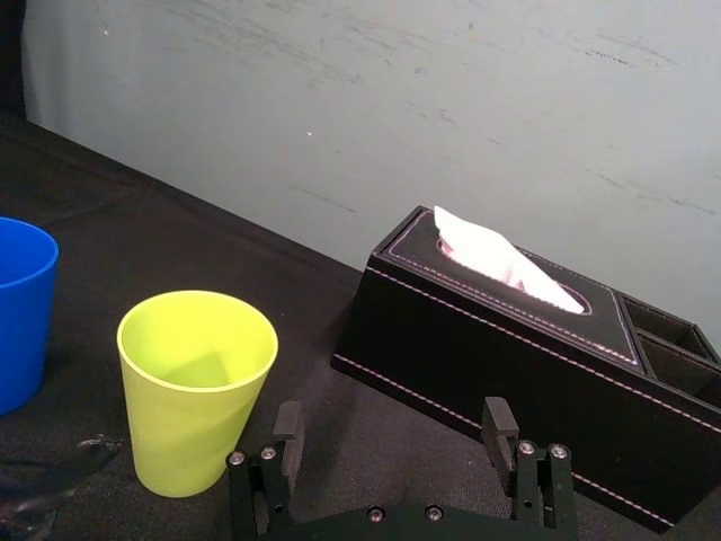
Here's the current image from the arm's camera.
The estimated width of the yellow-green cup @ <198, 349> is 0.05 meters.
The true length of the yellow-green cup @ <198, 349>, not its pixel size, is 0.09 meters.
A string stretched from the blue cup @ <28, 250> to the yellow-green cup @ <198, 349> would measure 0.10 meters.
